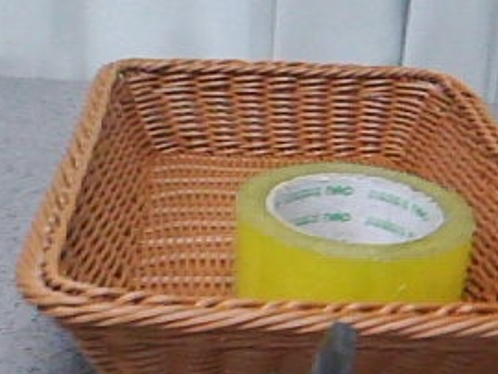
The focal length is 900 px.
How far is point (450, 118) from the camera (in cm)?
58.0
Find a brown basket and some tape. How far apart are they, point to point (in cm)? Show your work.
Brown basket: at (130, 247), depth ≈ 46.7 cm
Tape: at (395, 251), depth ≈ 37.6 cm
Gap across the image ≈ 12.9 cm
Depth gap = 46.7 - 37.6 = 9.1 cm
Straight-line distance = sqrt(gap across the image^2 + depth gap^2) = sqrt(12.9^2 + 9.1^2) = 15.8 cm
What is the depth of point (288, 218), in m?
0.438
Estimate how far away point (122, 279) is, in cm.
43.4
